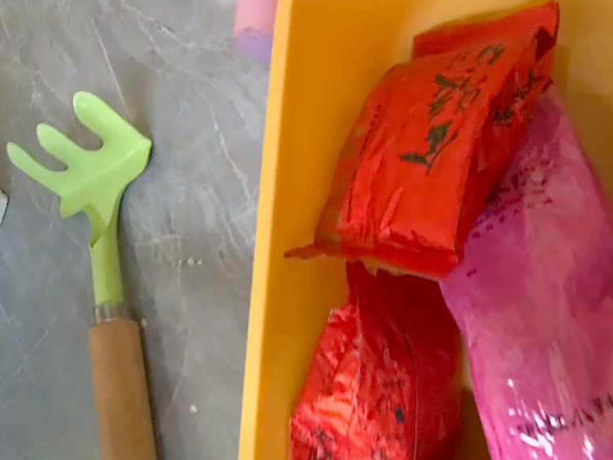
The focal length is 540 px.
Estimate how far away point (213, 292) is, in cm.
24.7
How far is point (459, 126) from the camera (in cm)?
14.0
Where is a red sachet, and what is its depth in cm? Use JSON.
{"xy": [437, 134], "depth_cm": 14.4}
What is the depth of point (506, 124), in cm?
14.9
